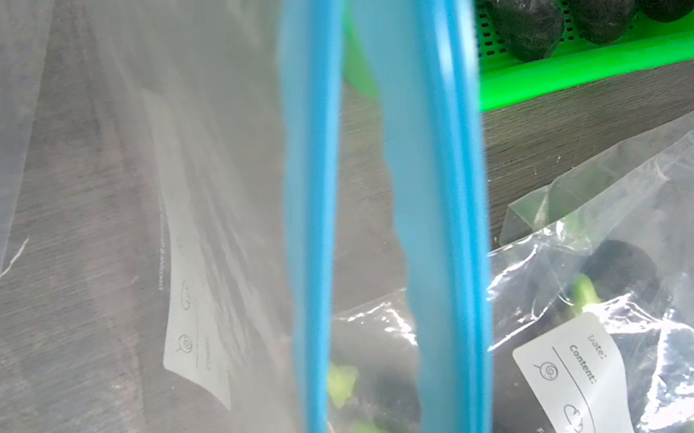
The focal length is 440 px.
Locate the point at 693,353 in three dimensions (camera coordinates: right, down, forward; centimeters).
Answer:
(20.3, 7.6, 27.3)

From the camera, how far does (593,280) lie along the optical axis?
0.266 meters

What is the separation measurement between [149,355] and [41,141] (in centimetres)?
12.5

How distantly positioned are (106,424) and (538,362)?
9.36 inches

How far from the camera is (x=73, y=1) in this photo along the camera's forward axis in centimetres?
24.0

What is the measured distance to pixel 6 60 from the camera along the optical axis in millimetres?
227

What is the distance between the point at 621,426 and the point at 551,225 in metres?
0.112

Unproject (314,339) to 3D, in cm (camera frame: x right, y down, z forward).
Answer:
(-0.5, 1.8, 6.7)

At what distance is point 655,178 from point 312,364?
0.281 metres

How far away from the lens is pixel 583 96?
37.2cm

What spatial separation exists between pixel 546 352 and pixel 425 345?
21.2 cm

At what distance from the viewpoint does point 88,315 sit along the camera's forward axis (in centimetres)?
23.1

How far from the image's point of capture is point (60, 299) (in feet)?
0.746

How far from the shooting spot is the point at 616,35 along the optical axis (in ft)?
1.105

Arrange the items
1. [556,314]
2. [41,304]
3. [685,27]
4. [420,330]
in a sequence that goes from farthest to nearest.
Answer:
[685,27] → [556,314] → [41,304] → [420,330]

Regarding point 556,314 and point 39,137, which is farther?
point 556,314

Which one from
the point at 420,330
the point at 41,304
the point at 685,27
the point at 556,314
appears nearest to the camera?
the point at 420,330

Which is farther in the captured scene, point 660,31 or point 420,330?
point 660,31

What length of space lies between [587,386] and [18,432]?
29.9 centimetres

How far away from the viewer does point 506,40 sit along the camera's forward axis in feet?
1.038

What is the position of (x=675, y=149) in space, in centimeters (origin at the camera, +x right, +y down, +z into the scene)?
(19.7, -3.7, 28.0)

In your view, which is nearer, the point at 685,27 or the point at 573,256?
the point at 573,256

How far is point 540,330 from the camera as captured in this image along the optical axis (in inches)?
10.05
